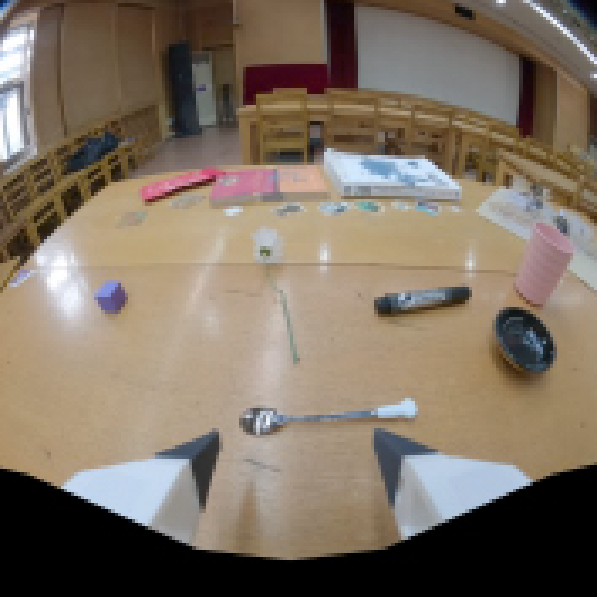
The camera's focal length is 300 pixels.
**Question:** Camera-to-table at x=116, y=372 range, in feet? Number only.
**Answer:** 0.9

**Question:** How far does the camera sit from the spot at x=136, y=372, in feet? Number only.
**Answer:** 0.9

**Question:** Can you tell how far the spot at x=126, y=328 is from the camera, in feet? Number only.
**Answer:** 1.0

**Question:** Is it more than 3 feet from the camera to the spot at x=494, y=129? True or false?
**Answer:** True

